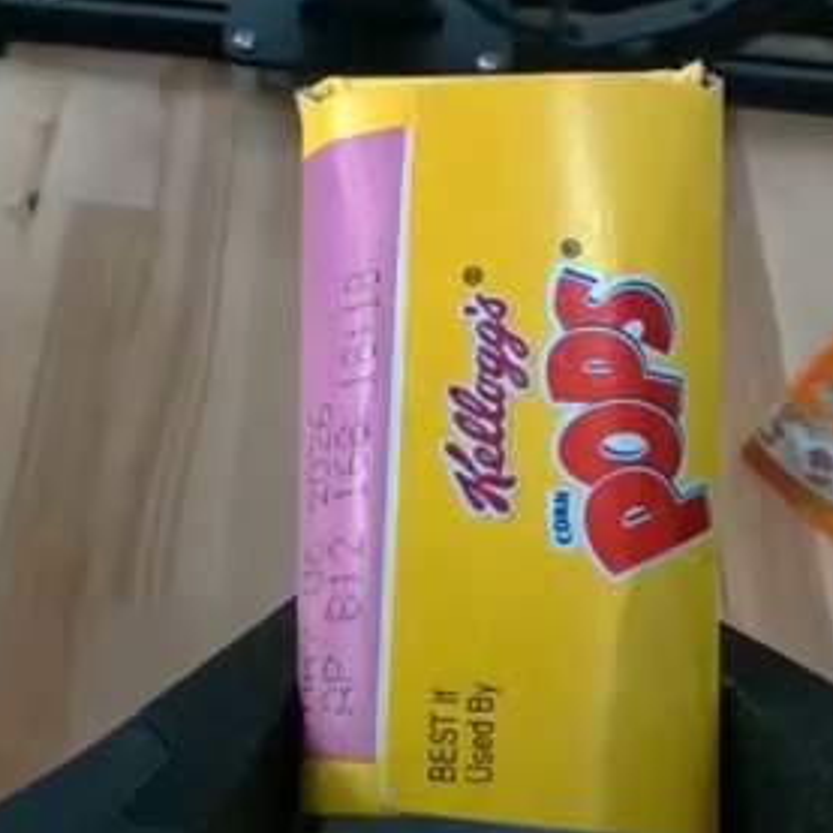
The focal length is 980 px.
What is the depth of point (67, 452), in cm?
35.2
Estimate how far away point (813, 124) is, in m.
0.469
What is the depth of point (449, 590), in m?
0.075
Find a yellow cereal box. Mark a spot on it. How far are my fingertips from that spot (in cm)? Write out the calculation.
Where the fingertips would meet: pixel (496, 642), depth ≈ 11.0 cm
Yellow cereal box: pixel (509, 257), depth ≈ 8.0 cm
Forward = object depth - fingertip depth = 8.0 - 11.0 = -3.0 cm
Right of the fingertips ≈ -0.2 cm
Down from the fingertips ≈ -3.7 cm
Straight-line distance = sqrt(forward^2 + right^2 + down^2) = sqrt((-3.0)^2 + (-0.2)^2 + (-3.7)^2) = 4.8 cm
